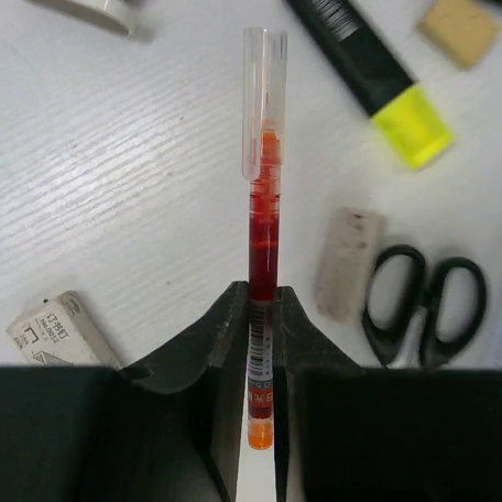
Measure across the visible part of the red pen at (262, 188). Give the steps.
True span ≈ 13.9 cm
Opposite edges: (258, 448), (265, 29)
Apparent span = √((265 - 258)² + (448 - 29)²) = 419 px
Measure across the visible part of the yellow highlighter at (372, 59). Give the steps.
True span ≈ 2.3 cm
Opposite edges: (345, 79), (387, 49)
Apparent span = √((387 - 345)² + (79 - 49)²) = 52 px
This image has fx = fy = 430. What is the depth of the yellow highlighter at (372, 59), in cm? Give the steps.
Distance from the camera = focal length × true span / apparent span = 430 × 2.3 / 52 = 19.0 cm
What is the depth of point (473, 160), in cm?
21.3
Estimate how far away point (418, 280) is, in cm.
21.0
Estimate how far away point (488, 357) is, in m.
0.221
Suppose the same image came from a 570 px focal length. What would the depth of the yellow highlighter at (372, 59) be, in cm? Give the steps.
Distance from the camera = focal length × true span / apparent span = 570 × 2.3 / 52 = 25.2 cm
